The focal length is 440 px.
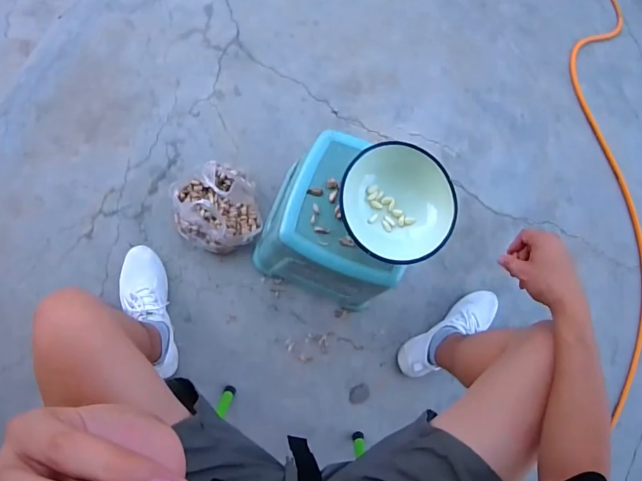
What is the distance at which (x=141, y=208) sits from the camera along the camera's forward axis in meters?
0.943

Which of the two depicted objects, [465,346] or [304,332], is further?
[304,332]

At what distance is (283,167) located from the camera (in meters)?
0.993

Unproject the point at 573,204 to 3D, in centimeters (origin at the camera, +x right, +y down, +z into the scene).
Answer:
(76.9, -7.6, 115.5)

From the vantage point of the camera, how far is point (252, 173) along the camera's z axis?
0.977 m

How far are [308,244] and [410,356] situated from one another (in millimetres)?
429

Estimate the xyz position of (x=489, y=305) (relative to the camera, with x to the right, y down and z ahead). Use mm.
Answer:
(407, 167, 990)

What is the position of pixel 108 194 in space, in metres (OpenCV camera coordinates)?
(-0.493, -0.098, 0.927)

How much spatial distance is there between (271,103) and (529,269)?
0.756m

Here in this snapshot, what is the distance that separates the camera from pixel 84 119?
37.49 inches

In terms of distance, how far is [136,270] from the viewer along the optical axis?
0.862 meters

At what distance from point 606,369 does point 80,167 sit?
5.129 ft

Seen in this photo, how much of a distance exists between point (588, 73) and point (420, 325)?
1055mm

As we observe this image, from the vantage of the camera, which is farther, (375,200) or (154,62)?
(154,62)

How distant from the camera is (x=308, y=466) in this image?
552 millimetres

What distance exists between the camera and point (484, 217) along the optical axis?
1.098 metres

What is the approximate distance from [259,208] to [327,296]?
0.817 ft

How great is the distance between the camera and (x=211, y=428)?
0.493 m

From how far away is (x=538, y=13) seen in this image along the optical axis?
4.266 feet

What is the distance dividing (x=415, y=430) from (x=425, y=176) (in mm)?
398

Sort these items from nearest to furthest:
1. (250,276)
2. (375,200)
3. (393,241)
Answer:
(393,241), (375,200), (250,276)

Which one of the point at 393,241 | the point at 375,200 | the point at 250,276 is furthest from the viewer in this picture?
the point at 250,276
